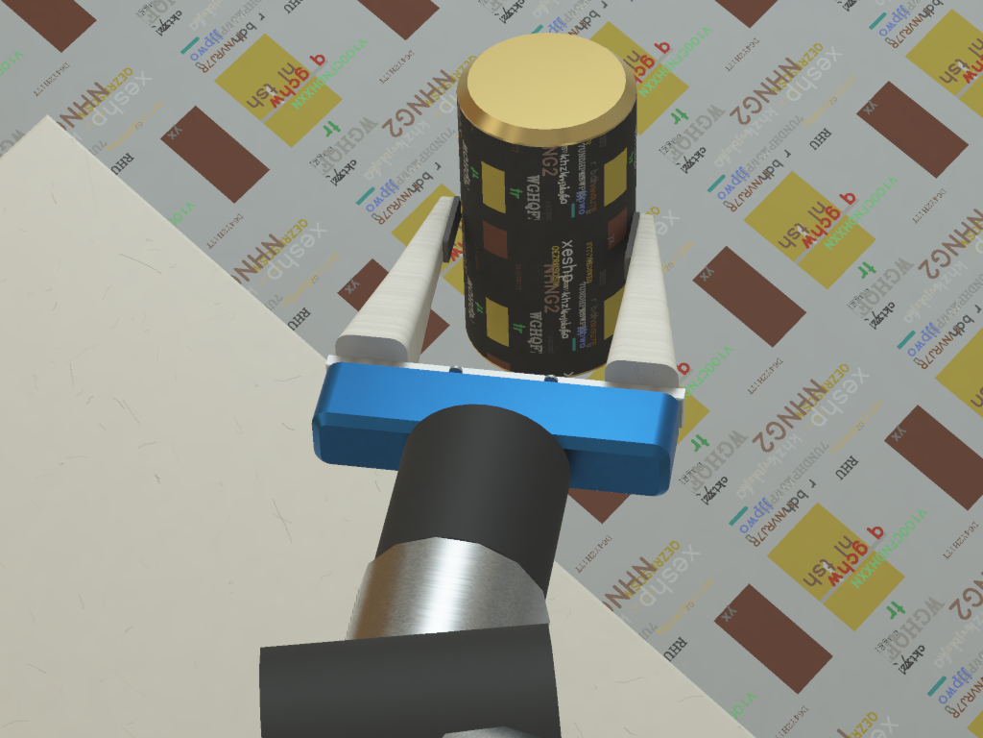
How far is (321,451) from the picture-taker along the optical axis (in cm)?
112.0

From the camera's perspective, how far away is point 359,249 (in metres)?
2.29

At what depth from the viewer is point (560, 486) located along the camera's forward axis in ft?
3.56

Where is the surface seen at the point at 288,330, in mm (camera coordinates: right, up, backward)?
(-94, 18, -1489)

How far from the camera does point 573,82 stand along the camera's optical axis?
1167 mm

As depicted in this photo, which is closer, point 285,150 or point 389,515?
point 389,515

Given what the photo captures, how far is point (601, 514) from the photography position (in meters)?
2.21

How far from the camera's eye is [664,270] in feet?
7.48

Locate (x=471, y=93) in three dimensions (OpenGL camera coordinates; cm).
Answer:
(-0.7, 10.0, -116.4)

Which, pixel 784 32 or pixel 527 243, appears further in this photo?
pixel 784 32

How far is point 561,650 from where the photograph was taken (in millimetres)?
1430

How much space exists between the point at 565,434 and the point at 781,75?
1273 millimetres

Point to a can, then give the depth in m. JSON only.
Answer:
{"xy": [545, 200], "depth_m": 1.164}

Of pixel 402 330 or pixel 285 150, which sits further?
pixel 285 150

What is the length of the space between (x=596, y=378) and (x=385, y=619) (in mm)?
1241

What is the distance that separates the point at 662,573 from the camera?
2198mm

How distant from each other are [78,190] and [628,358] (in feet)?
1.54

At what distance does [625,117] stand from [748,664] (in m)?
1.06
